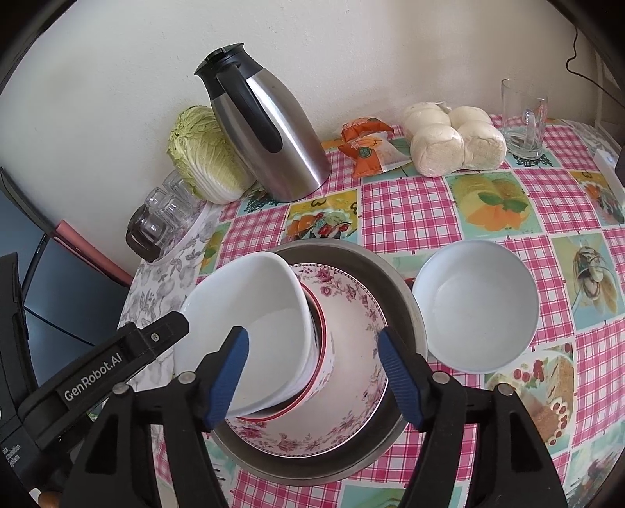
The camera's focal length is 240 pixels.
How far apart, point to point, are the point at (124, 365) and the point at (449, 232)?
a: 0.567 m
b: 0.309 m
b: 0.309 m
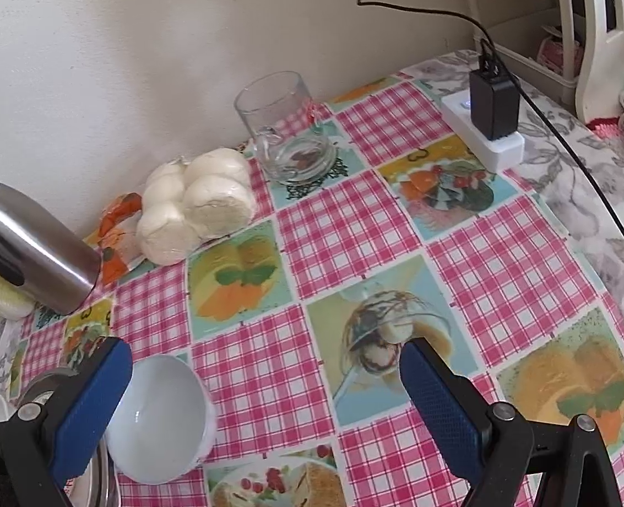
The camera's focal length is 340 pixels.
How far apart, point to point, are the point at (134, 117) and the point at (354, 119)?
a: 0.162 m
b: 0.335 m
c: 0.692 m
b: 0.335 m
